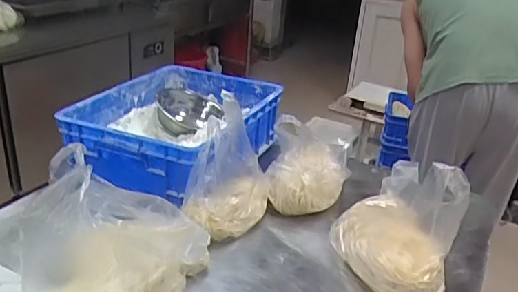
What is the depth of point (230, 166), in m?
0.788
